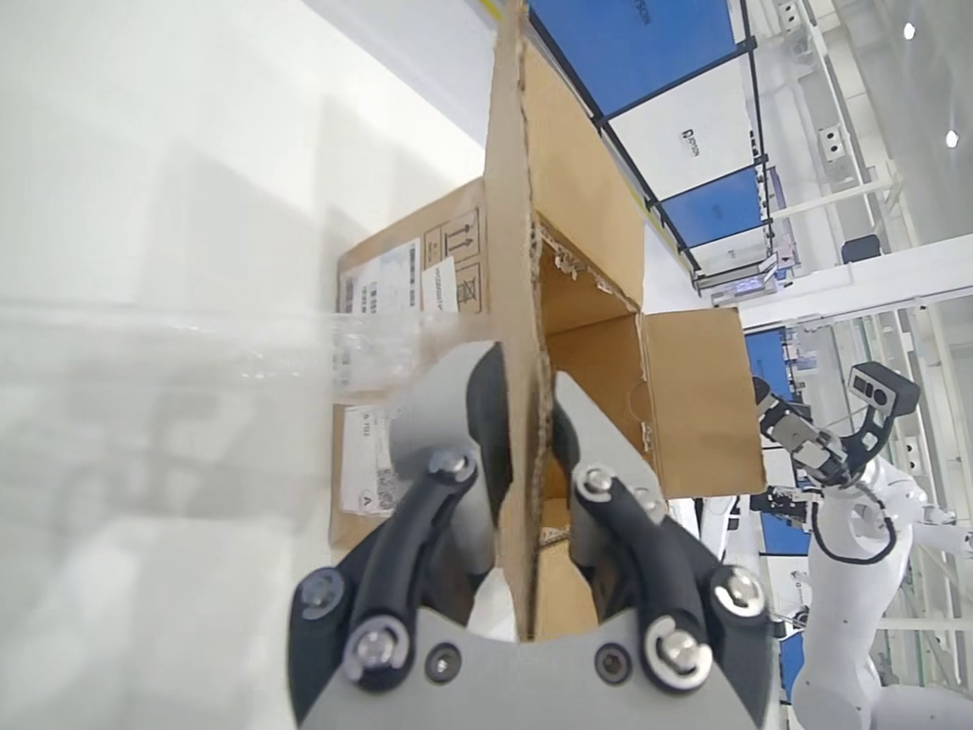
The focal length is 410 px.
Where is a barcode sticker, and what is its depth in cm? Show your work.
Pixel: (368, 479)
Edges: (369, 405), (369, 514)
Apparent size = 514 - 405 = 109 px
Actual size ≈ 7.3 cm
Distance = focal length × actual size / apparent size = 410 × 7.3 / 109 = 27.5 cm
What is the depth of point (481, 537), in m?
0.094
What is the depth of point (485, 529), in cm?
9.5
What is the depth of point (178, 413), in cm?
23.0
